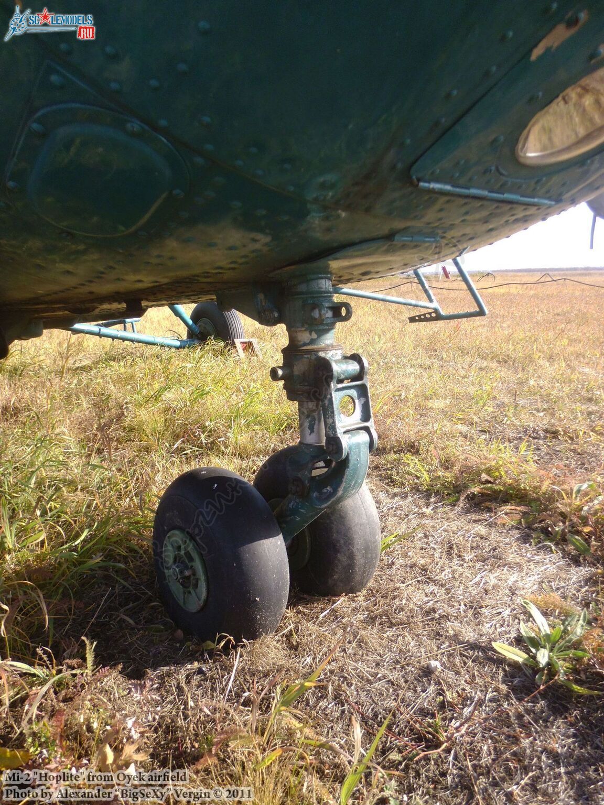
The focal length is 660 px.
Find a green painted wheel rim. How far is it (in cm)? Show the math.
Location: (184, 570)
Edge pixels: (174, 530), (196, 611)
Size in the image = sqrt((196 - 174)^2 + (611 - 530)^2) = 84 px
True size: about 19.7 cm
Distance = focal length * true size / size in the image = 660 * 19.7 / 84 = 154.8 cm
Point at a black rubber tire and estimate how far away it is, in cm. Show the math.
Location: (225, 554)
Edge pixels: (198, 470), (251, 639)
Size in the image = sqrt((251 - 198)^2 + (639 - 470)^2) = 177 px
True size: about 39.8 cm
Distance = focal length * true size / size in the image = 660 * 39.8 / 177 = 148.4 cm
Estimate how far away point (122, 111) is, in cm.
94.0
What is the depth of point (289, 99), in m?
0.933
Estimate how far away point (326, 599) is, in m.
1.734
